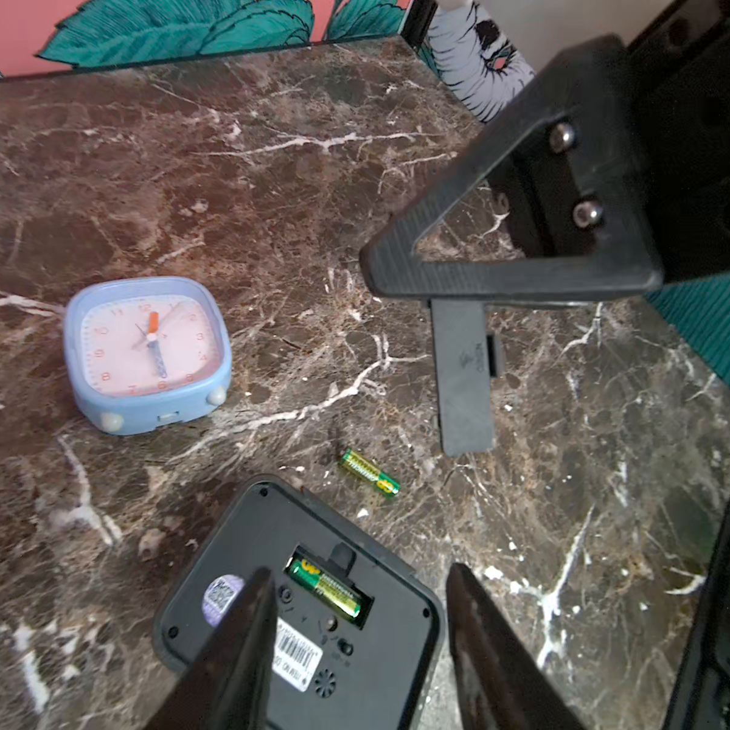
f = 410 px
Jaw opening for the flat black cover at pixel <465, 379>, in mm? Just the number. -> 17
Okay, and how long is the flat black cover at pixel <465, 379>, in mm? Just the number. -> 44
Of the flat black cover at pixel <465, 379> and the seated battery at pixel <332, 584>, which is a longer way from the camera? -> seated battery
